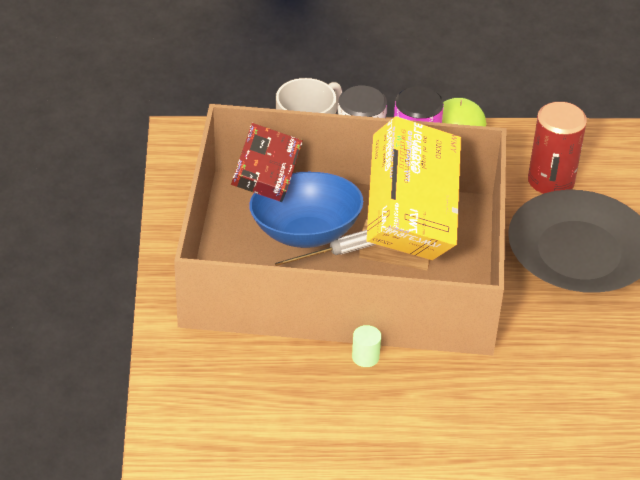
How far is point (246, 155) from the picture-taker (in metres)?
2.057

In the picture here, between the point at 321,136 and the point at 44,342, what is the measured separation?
3.547 ft

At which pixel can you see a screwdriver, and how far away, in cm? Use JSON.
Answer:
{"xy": [338, 246], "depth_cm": 203.6}

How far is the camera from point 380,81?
3.624m

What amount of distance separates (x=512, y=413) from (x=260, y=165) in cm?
45.6

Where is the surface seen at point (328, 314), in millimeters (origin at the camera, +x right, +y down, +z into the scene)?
(11, 92, 1966)

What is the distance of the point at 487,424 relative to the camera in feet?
6.273

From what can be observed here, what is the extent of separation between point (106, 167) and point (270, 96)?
0.426 meters

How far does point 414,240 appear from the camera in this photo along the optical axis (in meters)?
1.956

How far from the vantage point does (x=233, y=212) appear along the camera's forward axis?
2.158 meters

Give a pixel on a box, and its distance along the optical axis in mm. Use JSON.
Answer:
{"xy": [414, 189], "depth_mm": 1960}

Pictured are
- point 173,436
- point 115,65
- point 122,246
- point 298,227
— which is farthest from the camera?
point 115,65

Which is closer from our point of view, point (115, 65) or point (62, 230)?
point (62, 230)

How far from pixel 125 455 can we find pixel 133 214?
1.467 meters

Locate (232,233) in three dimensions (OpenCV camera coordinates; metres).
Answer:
(-0.118, -0.009, 2.129)

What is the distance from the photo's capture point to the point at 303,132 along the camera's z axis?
2150 millimetres

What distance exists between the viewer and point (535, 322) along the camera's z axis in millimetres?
2033

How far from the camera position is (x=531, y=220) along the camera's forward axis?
214.8cm
